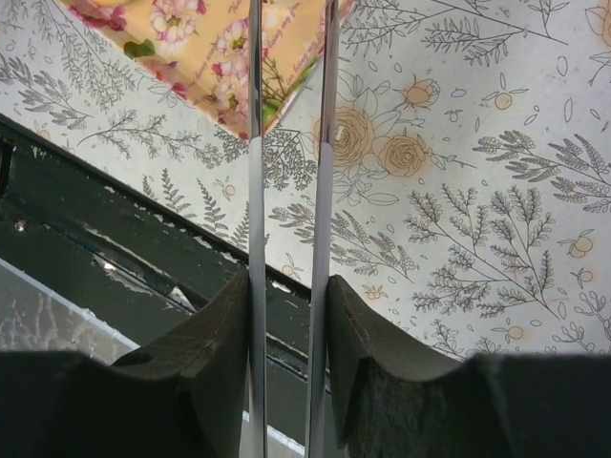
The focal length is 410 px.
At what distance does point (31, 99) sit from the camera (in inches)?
13.11

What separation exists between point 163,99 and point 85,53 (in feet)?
0.25

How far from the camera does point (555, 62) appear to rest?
0.23 metres

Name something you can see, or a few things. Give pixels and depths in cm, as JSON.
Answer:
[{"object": "black base rail", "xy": [101, 238], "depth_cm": 34.7}]

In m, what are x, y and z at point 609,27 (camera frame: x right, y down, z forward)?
(0.162, -0.108, 0.225)

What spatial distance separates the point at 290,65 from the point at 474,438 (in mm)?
268

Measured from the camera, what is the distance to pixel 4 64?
33.2 centimetres

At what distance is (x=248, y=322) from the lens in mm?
115

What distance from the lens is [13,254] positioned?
37.3 centimetres

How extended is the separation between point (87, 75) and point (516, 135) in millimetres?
309

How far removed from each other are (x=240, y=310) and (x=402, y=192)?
0.19 metres

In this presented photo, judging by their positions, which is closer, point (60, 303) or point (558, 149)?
point (558, 149)

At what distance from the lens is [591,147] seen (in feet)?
0.79

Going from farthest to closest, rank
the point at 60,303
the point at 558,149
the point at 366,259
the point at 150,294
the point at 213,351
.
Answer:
the point at 60,303 > the point at 150,294 > the point at 366,259 > the point at 558,149 > the point at 213,351

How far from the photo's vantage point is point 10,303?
39.0 centimetres

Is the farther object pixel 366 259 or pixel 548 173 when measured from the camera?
pixel 366 259

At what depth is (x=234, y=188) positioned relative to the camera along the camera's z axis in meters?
0.30

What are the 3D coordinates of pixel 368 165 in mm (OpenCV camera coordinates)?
(41, -42, 274)
